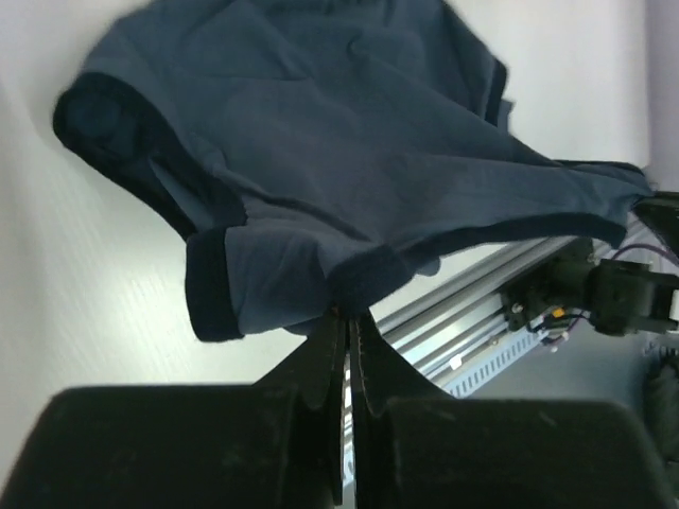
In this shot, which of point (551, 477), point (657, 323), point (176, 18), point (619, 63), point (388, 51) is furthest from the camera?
point (619, 63)

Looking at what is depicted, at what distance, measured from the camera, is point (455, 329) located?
512 mm

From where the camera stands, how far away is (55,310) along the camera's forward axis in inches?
11.73

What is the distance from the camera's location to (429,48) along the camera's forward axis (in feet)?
1.233

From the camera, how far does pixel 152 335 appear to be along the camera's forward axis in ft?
1.098

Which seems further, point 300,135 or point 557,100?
point 557,100

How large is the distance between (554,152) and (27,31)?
0.567m

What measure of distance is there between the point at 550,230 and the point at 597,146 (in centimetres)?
43.6

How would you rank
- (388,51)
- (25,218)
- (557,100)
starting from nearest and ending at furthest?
(25,218) < (388,51) < (557,100)

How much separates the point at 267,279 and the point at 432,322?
14.06 inches

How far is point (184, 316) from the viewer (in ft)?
1.133

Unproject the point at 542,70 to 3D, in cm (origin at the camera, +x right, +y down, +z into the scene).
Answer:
(25.0, -23.4, 51.9)

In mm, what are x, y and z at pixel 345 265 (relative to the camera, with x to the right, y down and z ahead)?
(0, 3, 133)

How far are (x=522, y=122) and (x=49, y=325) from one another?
533mm

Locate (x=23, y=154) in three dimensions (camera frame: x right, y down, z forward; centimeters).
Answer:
(-21.5, -6.8, 27.5)

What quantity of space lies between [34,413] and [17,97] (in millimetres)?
223

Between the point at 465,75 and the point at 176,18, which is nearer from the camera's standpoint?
the point at 176,18

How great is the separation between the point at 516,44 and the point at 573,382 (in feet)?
1.700

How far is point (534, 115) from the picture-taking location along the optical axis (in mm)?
523

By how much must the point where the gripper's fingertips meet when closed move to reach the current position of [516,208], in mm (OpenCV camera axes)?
(109, -49, 116)

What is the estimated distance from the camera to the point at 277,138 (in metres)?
0.313

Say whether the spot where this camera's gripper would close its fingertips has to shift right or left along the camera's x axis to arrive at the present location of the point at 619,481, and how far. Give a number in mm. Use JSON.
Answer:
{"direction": "right", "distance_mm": 18}

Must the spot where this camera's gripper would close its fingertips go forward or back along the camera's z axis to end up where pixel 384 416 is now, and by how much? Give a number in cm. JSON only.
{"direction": "back", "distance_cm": 11.1}

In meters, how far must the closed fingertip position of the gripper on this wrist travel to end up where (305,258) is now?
0.026

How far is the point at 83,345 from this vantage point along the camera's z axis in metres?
0.311

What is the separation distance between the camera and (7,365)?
28.9 centimetres
